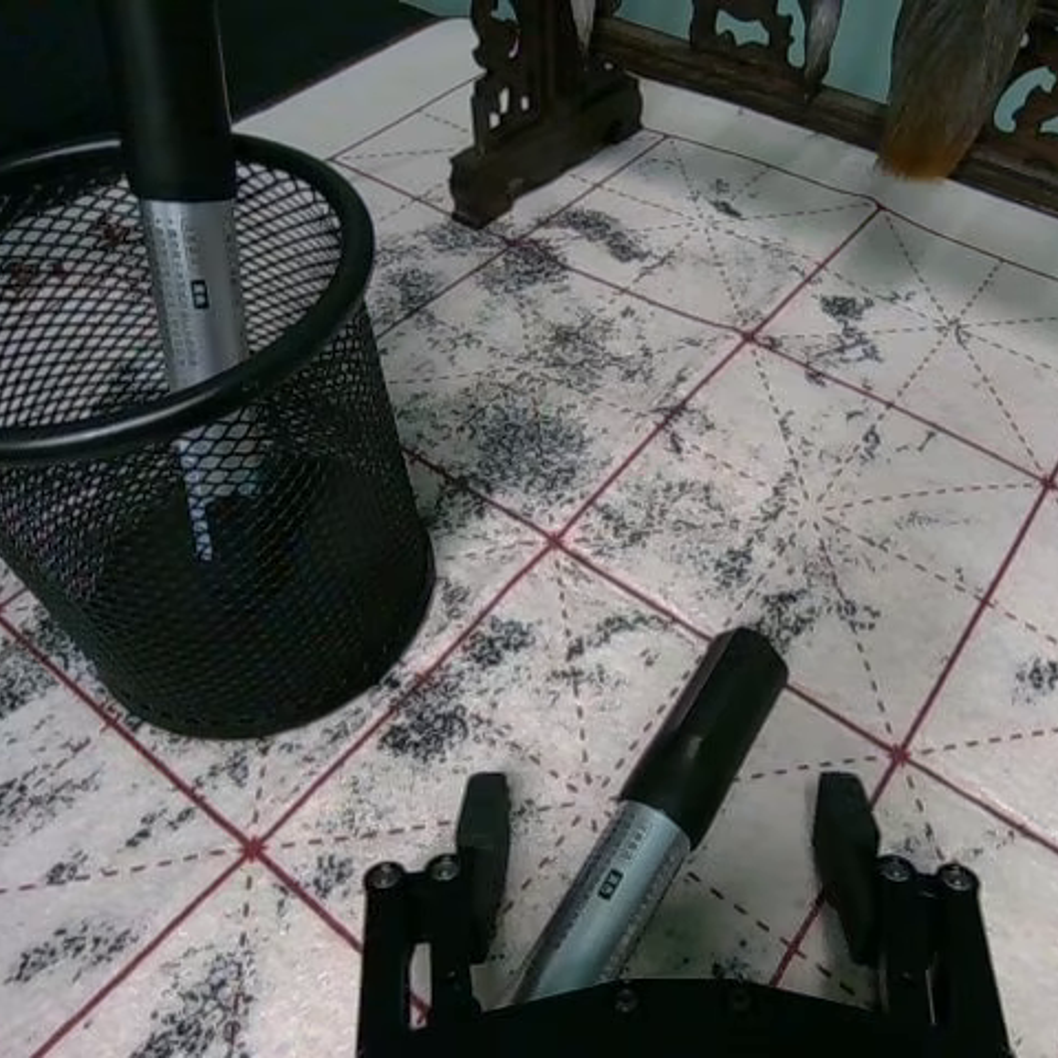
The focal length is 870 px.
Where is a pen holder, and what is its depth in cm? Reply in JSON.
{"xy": [168, 472], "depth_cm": 13.4}
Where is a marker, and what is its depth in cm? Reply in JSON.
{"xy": [662, 805], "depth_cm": 17.1}
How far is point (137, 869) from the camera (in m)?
0.176
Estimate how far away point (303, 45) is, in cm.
41.9
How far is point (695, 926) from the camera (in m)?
0.172
